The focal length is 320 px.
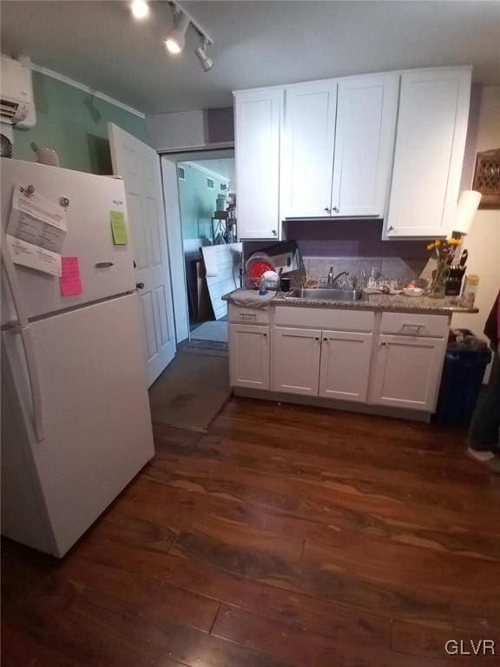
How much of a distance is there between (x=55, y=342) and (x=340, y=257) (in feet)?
7.46

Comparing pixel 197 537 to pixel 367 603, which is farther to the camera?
pixel 197 537

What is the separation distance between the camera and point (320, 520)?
5.24ft

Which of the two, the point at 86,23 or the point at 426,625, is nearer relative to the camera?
the point at 426,625

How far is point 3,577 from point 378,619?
1.53 meters

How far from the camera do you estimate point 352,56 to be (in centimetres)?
191

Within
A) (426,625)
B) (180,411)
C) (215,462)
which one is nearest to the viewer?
(426,625)

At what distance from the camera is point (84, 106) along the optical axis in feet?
7.54

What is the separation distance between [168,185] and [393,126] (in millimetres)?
2064

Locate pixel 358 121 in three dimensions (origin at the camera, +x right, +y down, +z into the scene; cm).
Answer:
(75, -146, 219)

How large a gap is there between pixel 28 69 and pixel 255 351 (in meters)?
2.25

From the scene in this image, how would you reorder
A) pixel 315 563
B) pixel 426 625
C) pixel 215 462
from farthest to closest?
pixel 215 462 > pixel 315 563 > pixel 426 625

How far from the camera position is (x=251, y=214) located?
2.56 metres

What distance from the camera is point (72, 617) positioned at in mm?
1208

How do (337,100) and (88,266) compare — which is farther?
(337,100)

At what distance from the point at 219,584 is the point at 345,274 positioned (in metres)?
2.32

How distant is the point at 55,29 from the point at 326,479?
282cm

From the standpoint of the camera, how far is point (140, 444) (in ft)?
6.10

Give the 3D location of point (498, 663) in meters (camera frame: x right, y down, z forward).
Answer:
(0.84, 1.11, 1.07)

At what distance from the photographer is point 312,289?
8.94ft

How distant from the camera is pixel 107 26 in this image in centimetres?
161

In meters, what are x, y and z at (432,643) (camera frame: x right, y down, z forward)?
(0.64, 1.09, 1.12)

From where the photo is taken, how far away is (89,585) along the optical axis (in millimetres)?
1312
